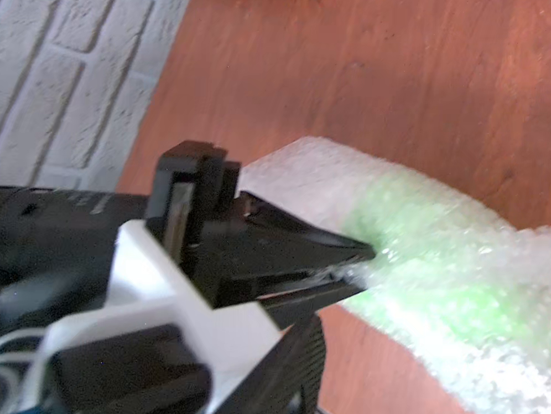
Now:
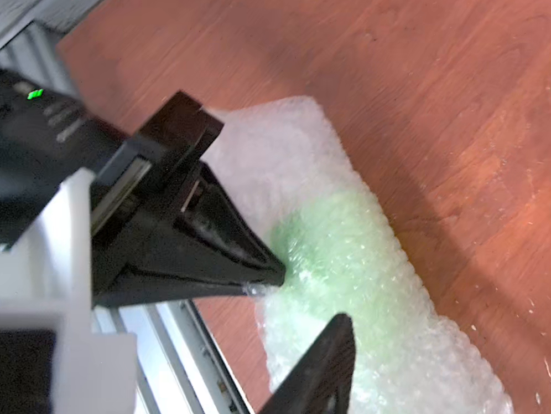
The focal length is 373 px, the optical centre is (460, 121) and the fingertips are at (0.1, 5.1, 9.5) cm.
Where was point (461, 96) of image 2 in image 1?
[463, 67]
